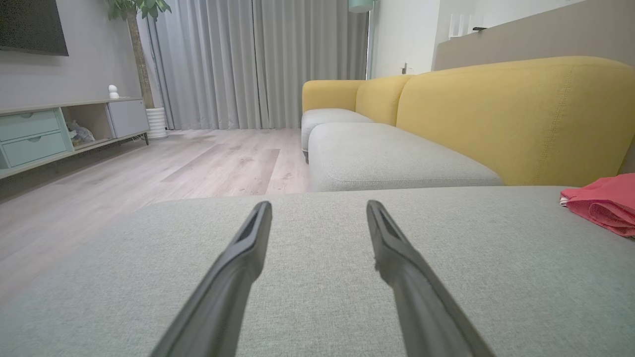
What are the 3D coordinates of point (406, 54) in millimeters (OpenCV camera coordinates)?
(795, -1212, 2148)

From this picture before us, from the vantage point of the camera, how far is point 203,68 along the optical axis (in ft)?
10.73

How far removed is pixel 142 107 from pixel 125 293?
2.88m

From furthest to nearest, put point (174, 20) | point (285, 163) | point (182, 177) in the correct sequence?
point (174, 20) → point (285, 163) → point (182, 177)

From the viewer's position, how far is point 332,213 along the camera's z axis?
15.07 inches

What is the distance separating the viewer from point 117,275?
0.27m

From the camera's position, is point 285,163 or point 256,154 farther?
point 256,154

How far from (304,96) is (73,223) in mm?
2319

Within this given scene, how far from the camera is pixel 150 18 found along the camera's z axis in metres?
2.98

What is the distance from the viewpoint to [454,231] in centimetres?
33.0

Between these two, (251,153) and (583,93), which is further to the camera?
(251,153)

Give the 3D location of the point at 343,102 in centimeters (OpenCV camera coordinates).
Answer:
(28.7, -96.9, 271.8)

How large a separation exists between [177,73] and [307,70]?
1.79 meters

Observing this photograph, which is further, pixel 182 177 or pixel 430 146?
pixel 182 177

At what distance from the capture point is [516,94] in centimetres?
71.1

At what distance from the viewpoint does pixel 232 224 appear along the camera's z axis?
0.36 meters

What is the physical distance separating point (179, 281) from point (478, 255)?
1.122ft

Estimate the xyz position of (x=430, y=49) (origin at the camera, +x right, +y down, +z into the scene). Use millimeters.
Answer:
(827, -1022, 1737)

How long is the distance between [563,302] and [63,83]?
9.900 ft

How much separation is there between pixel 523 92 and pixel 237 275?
0.94 m

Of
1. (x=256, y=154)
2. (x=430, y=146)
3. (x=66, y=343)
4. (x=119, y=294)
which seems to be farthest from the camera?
(x=256, y=154)

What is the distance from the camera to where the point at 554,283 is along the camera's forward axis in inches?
9.56

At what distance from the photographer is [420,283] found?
67mm
